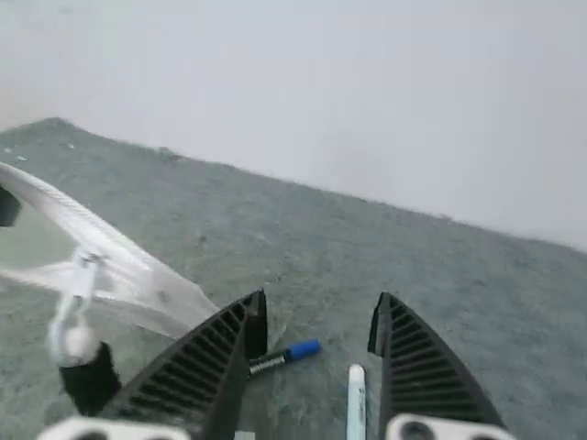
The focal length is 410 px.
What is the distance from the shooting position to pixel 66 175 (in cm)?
60.2

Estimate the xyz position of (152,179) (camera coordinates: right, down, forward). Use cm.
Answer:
(-21.5, -6.0, 59.7)

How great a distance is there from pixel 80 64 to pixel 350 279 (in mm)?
560

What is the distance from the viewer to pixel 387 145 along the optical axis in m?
0.52

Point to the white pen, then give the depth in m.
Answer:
(357, 403), 0.305 m

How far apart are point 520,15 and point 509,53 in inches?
1.38

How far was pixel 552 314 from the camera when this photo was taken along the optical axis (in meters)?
0.40

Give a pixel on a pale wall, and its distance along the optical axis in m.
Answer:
(367, 82), 0.481 m

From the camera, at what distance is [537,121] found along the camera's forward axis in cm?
43.5

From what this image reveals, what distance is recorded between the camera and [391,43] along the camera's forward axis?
1.464 feet

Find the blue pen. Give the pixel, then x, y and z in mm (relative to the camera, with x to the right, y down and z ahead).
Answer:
(286,356), at (-13, 113, 345)

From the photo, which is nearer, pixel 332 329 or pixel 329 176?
pixel 332 329

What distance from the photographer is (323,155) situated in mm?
568

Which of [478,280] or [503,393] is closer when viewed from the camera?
[503,393]

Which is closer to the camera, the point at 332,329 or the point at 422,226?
the point at 332,329

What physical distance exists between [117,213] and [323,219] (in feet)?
0.85

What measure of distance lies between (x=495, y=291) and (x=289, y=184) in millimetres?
297

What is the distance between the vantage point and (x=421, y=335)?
10.3cm

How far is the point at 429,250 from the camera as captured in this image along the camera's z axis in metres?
0.47

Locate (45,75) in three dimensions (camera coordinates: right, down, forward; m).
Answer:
(-0.440, -0.249, 0.710)
